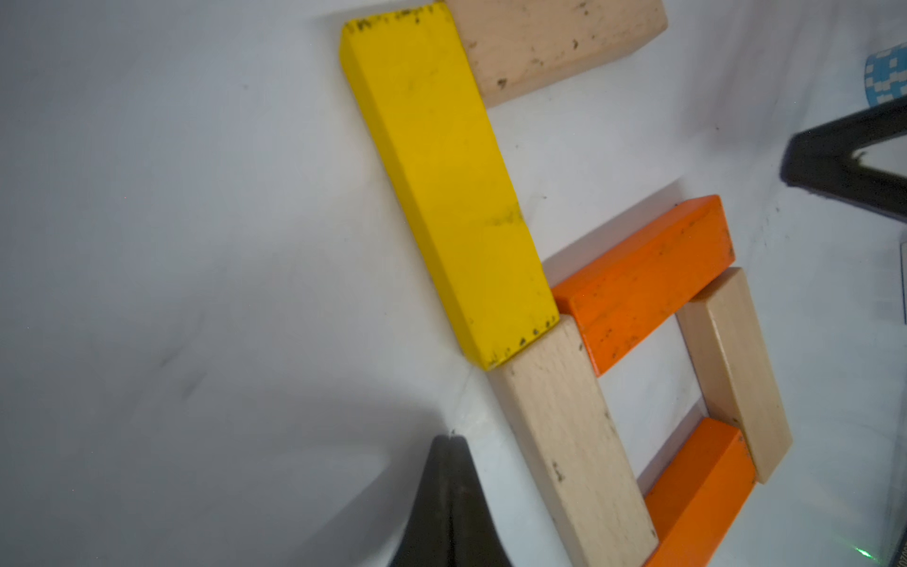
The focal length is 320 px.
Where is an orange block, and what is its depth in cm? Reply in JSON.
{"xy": [697, 497], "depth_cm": 12.6}
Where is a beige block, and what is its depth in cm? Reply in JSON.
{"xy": [719, 322], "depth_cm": 12.9}
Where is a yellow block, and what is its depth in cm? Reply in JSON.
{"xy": [404, 64], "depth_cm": 7.7}
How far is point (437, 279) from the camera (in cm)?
9.0
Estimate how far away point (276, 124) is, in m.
0.08
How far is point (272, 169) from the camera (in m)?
0.08
